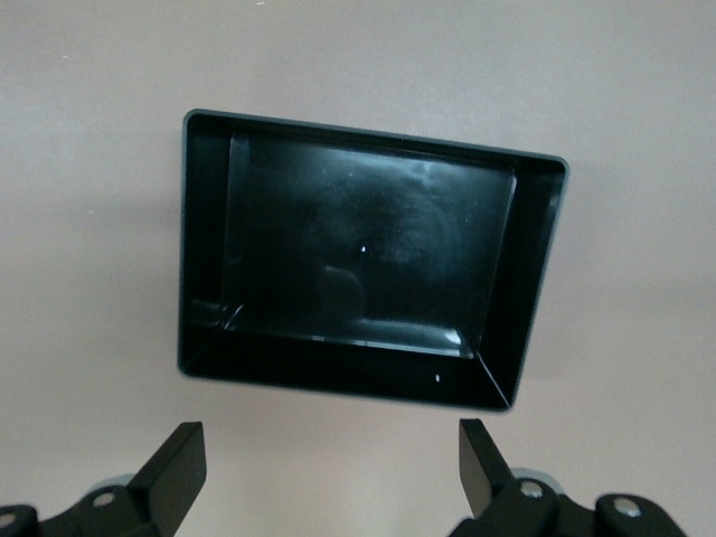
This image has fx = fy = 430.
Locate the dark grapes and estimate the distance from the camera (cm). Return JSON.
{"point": null, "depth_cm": null}
If I'm looking through this camera, how far away is the box located at (369, 137), in cm? Return JSON.
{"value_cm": 36.9}
